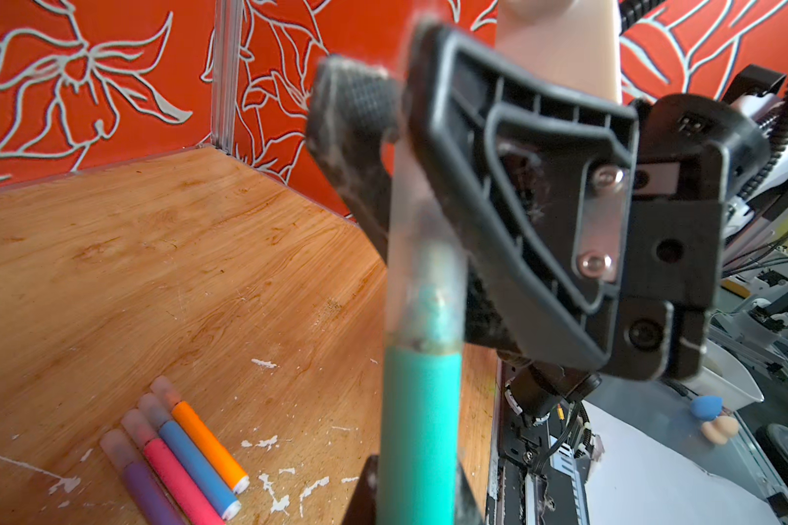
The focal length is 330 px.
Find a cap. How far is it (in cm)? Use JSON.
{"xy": [136, 423], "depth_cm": 28.9}
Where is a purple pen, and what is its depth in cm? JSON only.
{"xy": [165, 521], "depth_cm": 25.0}
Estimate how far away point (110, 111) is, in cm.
53.8
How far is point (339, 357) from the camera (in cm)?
43.5
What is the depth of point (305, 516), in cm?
29.4
